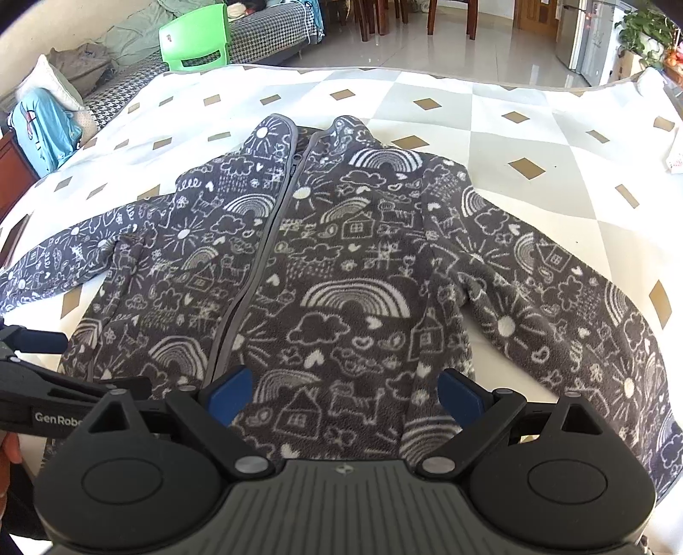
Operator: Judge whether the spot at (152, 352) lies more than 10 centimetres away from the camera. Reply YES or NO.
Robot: YES.
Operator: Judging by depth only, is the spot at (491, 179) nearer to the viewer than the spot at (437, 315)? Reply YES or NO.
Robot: NO.
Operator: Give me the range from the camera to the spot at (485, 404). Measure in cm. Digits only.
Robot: 8.7
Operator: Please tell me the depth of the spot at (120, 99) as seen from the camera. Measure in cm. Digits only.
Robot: 66.2
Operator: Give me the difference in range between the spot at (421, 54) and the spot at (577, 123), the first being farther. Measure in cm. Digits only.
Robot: 111.1
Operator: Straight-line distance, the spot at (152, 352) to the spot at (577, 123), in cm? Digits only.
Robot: 74.6
